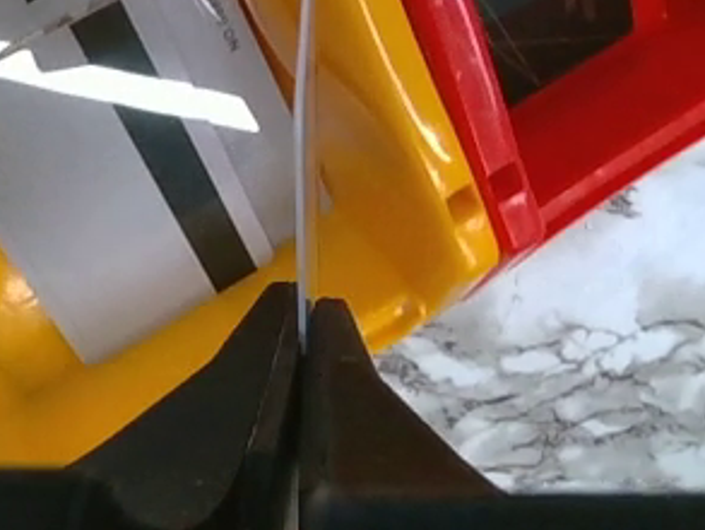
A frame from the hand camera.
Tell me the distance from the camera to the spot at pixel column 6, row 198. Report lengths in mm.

Approximately 216mm

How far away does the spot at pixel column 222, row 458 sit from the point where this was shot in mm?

Approximately 83mm

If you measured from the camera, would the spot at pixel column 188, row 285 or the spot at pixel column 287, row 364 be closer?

The spot at pixel column 287, row 364

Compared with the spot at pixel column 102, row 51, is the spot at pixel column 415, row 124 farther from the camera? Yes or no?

No

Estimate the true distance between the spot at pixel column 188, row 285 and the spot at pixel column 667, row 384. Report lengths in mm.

Approximately 198mm

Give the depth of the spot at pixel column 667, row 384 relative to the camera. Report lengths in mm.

Approximately 357mm

